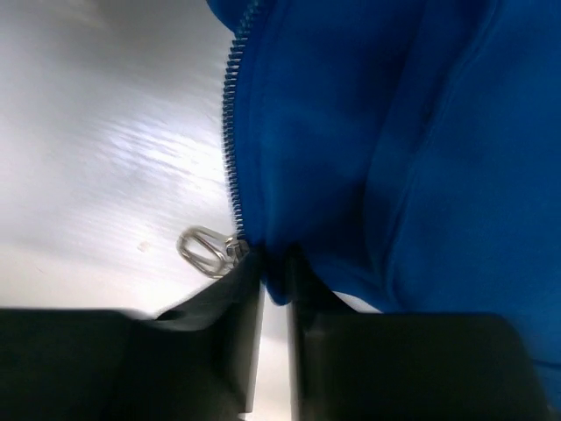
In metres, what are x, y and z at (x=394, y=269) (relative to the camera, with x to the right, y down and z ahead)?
(0.050, 0.026, 0.149)

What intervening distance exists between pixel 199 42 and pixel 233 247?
0.267 ft

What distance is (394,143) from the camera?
125 mm

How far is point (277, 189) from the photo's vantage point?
0.438 ft

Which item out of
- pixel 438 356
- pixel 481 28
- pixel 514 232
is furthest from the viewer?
pixel 514 232

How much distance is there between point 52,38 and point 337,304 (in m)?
0.126

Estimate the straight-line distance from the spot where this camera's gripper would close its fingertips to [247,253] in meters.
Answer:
0.023

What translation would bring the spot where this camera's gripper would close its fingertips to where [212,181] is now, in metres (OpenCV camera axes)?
(-0.023, -0.031, -0.016)

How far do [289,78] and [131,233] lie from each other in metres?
0.094

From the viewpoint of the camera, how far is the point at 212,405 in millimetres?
64

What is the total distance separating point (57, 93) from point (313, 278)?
11.2 centimetres

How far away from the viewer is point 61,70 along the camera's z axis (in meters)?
0.116

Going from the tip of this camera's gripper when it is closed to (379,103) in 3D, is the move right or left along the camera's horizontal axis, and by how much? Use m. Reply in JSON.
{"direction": "right", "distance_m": 0.040}

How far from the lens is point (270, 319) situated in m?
0.166

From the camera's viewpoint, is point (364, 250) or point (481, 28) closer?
point (481, 28)

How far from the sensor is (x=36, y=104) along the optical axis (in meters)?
0.122

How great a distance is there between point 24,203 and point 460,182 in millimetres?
181

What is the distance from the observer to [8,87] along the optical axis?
0.394 ft

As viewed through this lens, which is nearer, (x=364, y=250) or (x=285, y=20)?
(x=285, y=20)

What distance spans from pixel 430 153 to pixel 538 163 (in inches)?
1.61

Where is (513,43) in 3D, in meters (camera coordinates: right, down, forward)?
(0.072, -0.053, 0.102)

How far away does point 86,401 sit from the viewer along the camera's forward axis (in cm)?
2.9

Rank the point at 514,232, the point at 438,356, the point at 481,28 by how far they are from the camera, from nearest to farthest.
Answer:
the point at 438,356
the point at 481,28
the point at 514,232

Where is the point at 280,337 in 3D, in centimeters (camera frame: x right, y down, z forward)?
(-0.2, 6.4, 17.0)

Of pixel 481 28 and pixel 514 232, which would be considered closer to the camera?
pixel 481 28

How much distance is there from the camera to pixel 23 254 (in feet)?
0.510

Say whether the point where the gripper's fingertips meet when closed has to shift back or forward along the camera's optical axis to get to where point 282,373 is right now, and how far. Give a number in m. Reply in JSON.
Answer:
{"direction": "forward", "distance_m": 0.034}
